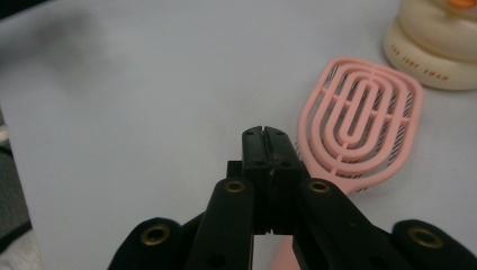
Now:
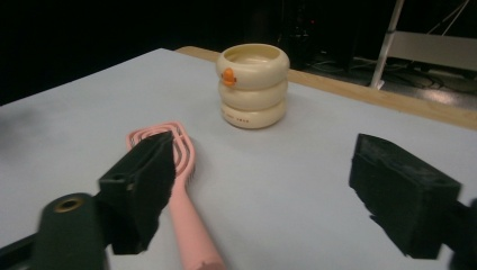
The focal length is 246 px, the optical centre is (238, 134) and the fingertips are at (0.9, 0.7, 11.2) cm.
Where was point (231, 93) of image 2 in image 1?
[443, 24]
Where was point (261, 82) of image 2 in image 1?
out of view
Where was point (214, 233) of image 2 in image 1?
out of view
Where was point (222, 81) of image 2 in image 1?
out of view
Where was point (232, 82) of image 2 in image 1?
[469, 3]
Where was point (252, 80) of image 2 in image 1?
out of view
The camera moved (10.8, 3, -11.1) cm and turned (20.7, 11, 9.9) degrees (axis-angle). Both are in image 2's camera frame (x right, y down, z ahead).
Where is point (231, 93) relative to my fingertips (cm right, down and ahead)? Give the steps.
In image 1: (443, 24)
Lens distortion: small
Without the rotation = (443, 24) rotated by (-20.7, -11, -9.9) degrees = (349, 103)
Shift in x = 349 - 231 = 118 px
Pixels from centre = 349 - 238 = 111 px
Depth = (focal length × move right - pixels from centre × move ahead) / shift = (246 × 10.8 - 111 × (-11.1)) / 118 = (2656.8 - (-1232.1)) / 118 = 3888.9 / 118 = 33.0 cm
Right of the camera = (x - centre x) × depth / focal length = (231 - 238) × 33.0 / 246 = -0.9 cm
Down from the camera = (y - centre y) × depth / focal length = (93 - 134) × 33.0 / 246 = -5.5 cm
Offset = (right, down, depth) - fingertips = (-0.9, -5.5, 33.0) - (0.9, 0.7, 11.2) = (-1.8, -6.2, 21.8) cm
If I closed now, would that point be between the fingertips? no
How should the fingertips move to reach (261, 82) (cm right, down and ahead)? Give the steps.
In image 1: out of view, so can't triangulate
Depth ≈ 31.2 cm
Right of the camera = (x - centre x) × depth / focal length = (261 - 238) × 31.2 / 246 = 2.9 cm
Down from the camera = (y - centre y) × depth / focal length = (82 - 134) × 31.2 / 246 = -6.6 cm
Offset = (right, down, depth) - fingertips = (2.9, -6.6, 31.2) - (0.9, 0.7, 11.2) = (2.0, -7.3, 20.0) cm
If I closed now, would that point be between the fingertips? no
